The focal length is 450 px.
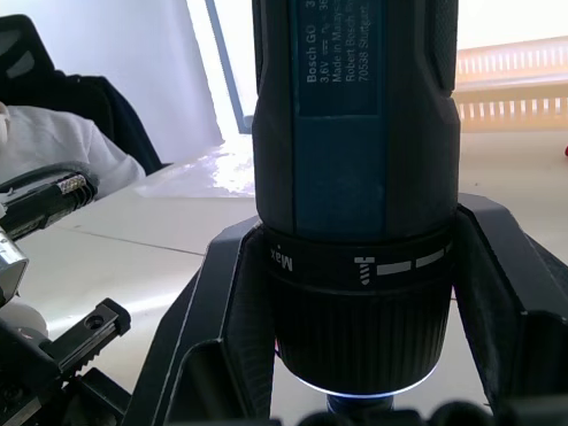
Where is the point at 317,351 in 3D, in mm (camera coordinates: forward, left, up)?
(84, -6, -26)

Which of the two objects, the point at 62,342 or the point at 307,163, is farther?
the point at 62,342

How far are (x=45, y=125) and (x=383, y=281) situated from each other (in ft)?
3.08

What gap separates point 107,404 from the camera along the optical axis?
155 mm

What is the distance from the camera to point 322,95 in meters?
0.07

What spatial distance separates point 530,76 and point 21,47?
3.247ft

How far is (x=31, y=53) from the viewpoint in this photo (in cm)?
97.4

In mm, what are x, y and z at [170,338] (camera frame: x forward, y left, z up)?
(66, 16, -18)

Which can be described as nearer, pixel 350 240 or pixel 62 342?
pixel 350 240

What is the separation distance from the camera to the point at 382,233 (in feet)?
0.24

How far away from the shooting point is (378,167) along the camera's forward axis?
0.07 meters

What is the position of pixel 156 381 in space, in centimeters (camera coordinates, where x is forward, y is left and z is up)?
(6.0, 1.6, -2.2)

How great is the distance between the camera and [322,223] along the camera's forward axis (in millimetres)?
74

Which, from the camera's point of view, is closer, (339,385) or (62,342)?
(339,385)

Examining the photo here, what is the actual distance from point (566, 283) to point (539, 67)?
2.182ft

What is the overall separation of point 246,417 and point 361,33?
58 mm

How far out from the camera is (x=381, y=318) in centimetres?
7.7

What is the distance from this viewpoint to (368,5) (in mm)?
63

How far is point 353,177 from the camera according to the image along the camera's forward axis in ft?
0.23

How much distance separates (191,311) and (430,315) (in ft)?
0.14

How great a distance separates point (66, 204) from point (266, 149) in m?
0.10
